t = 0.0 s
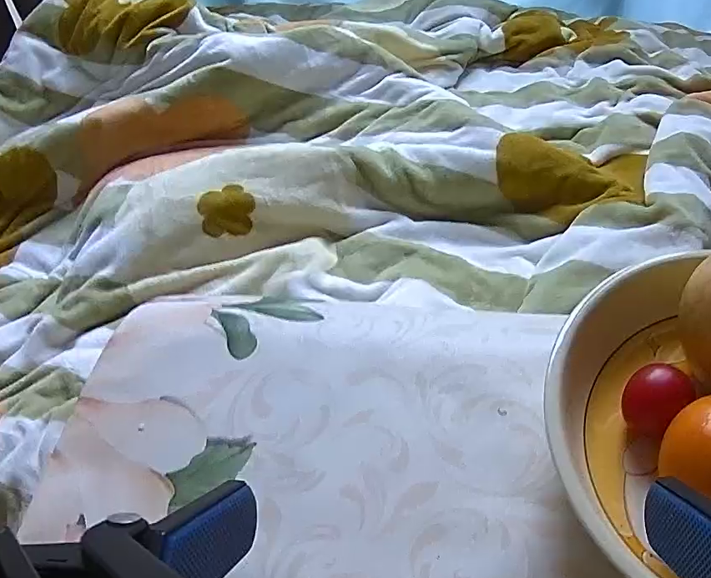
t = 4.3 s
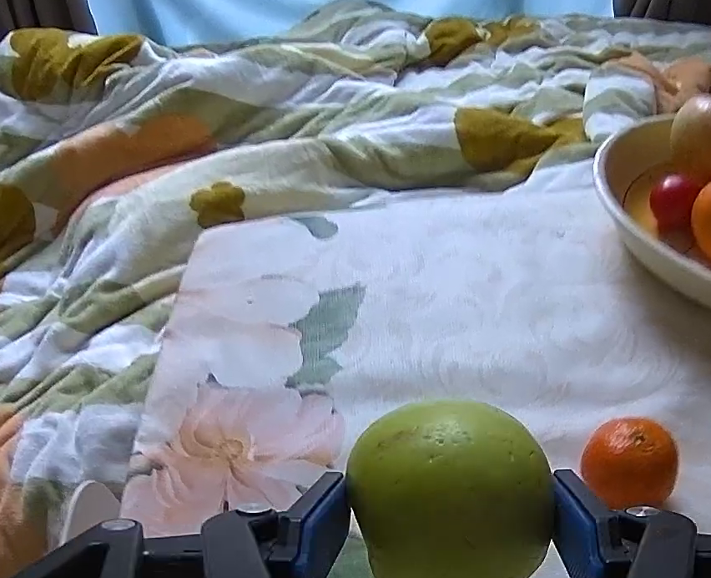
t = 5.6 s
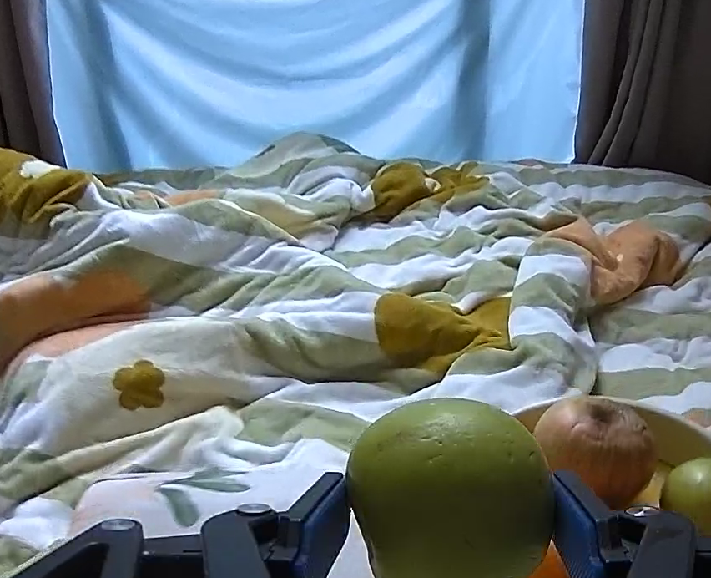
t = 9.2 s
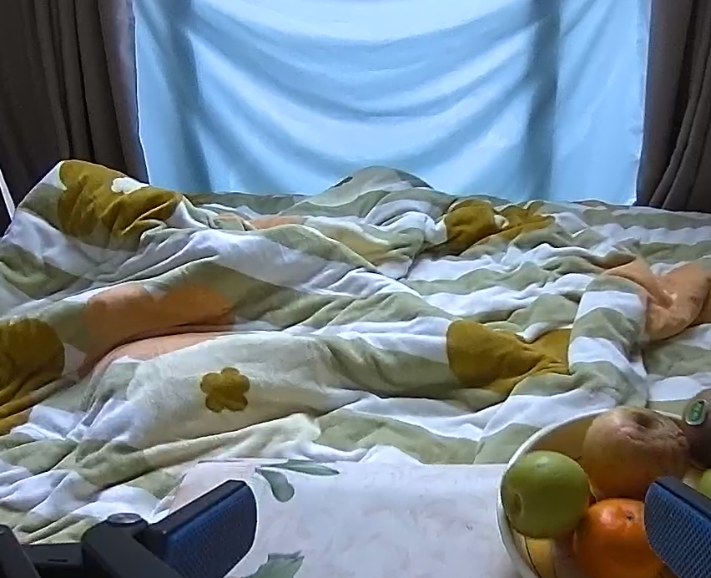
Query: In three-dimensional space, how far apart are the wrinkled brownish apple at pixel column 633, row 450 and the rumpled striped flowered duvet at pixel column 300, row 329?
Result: The distance separating the wrinkled brownish apple at pixel column 633, row 450 and the rumpled striped flowered duvet at pixel column 300, row 329 is roughly 62.0 cm.
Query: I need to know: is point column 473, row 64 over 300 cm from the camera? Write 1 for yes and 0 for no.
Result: 0
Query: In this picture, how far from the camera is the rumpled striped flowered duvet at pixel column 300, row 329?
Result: The depth at the rumpled striped flowered duvet at pixel column 300, row 329 is 90.6 cm.
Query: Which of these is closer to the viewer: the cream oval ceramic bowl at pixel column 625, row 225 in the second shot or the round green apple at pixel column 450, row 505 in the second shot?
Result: Looking at the cream oval ceramic bowl at pixel column 625, row 225 in the second shot and the round green apple at pixel column 450, row 505 in the second shot, what sits nearer the lens is the round green apple.
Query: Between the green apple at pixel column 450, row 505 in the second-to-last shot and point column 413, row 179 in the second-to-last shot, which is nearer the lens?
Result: Of point column 413, row 179 in the second-to-last shot and the green apple at pixel column 450, row 505 in the second-to-last shot, the one in front from the camera's view is the green apple at pixel column 450, row 505 in the second-to-last shot.
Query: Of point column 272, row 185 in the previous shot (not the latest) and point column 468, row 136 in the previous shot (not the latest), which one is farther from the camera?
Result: From the camera's viewpoint, the farther of point column 468, row 136 in the previous shot (not the latest) and point column 272, row 185 in the previous shot (not the latest) is point column 468, row 136 in the previous shot (not the latest).
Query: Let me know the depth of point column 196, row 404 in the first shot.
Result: The depth at point column 196, row 404 in the first shot is 28.6 cm.
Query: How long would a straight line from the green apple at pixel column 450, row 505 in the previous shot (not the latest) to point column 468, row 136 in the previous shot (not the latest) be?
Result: A string stretched from the green apple at pixel column 450, row 505 in the previous shot (not the latest) to point column 468, row 136 in the previous shot (not the latest) would measure 145.1 cm.
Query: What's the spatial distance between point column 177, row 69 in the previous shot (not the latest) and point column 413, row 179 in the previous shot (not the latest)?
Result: Between point column 177, row 69 in the previous shot (not the latest) and point column 413, row 179 in the previous shot (not the latest), the distance is 67.3 cm.
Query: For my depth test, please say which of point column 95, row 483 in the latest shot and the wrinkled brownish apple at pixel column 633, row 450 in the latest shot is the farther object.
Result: Of point column 95, row 483 in the latest shot and the wrinkled brownish apple at pixel column 633, row 450 in the latest shot, the one farther from the camera is point column 95, row 483 in the latest shot.
